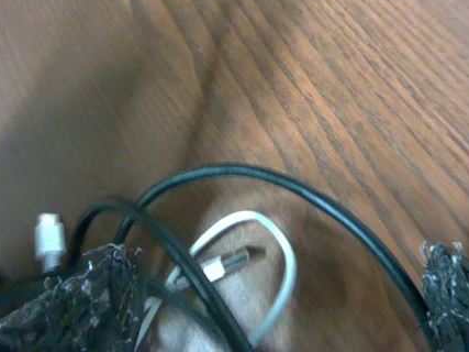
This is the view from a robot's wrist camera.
Prompt: how far till the fingertips are even with the white plug near (49,243)
Give it in inches.
Response: Approx. 2.6 in.

Prompt: I need to line up with the white plug near (49,243). How far sideways in inches?
Response: Left 4.3 in.

